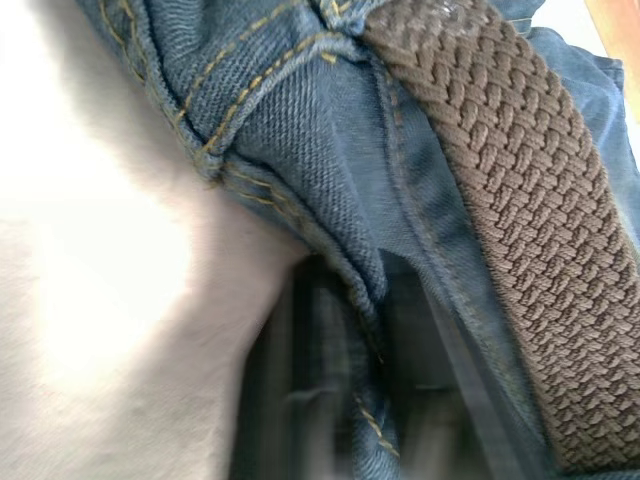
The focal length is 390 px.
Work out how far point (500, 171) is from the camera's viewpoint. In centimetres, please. about 9.4cm
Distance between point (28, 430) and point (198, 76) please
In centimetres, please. about 7.1cm
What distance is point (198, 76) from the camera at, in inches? about 2.8in
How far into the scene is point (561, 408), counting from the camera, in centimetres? about 10.1cm
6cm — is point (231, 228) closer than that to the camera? no
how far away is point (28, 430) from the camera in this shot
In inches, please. about 2.7in
